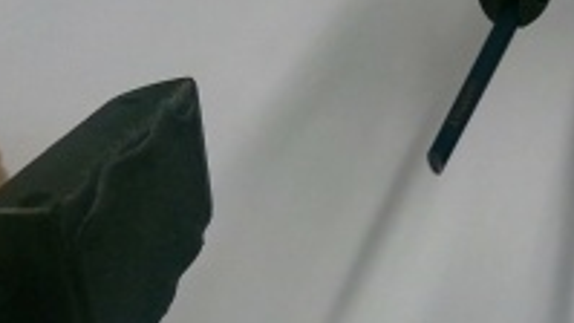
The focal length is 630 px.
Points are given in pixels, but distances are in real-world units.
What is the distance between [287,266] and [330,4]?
185 mm

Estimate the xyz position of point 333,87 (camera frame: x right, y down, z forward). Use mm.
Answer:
(24, -37, 316)

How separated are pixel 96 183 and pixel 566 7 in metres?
0.35

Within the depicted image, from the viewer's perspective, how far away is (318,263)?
24.3cm

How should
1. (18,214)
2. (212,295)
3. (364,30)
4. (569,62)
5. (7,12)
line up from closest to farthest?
1. (18,214)
2. (212,295)
3. (569,62)
4. (364,30)
5. (7,12)

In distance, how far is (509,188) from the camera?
0.26 metres

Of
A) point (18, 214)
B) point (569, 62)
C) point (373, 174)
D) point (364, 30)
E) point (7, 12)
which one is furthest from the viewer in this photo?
point (7, 12)

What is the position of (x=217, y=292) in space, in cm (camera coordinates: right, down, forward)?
(-2.4, 4.8, 24.0)

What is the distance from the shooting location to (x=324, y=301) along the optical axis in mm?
231

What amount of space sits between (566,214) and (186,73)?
0.20m

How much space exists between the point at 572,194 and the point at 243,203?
139mm

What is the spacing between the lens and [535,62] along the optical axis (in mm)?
316

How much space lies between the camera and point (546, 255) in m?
0.23

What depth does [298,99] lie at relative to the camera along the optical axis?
1.022 ft

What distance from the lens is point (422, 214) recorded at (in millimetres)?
254

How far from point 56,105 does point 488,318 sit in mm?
225

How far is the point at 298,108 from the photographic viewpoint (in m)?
0.31

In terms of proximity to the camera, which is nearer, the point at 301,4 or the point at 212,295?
the point at 212,295

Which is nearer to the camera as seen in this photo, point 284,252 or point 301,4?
point 284,252

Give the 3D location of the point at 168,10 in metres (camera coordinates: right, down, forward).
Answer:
(-0.065, -0.087, 0.377)

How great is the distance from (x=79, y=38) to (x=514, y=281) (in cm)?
26.2

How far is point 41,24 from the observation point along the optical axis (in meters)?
0.38

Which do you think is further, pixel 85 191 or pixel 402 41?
pixel 402 41
